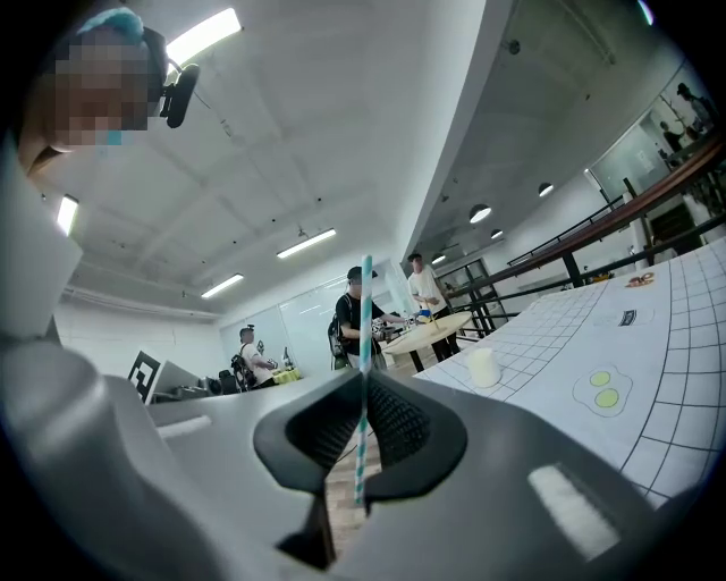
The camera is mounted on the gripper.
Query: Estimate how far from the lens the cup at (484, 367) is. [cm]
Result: It's roughly 38.4 cm from the lens.
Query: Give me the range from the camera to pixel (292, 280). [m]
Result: Somewhere near 4.166 m.
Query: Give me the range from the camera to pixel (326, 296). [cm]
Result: I'd estimate 407.4 cm.
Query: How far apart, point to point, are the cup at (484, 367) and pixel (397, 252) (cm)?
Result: ~387.7 cm
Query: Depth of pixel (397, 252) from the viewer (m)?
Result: 4.093 m or so.
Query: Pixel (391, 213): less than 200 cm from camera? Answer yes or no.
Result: No
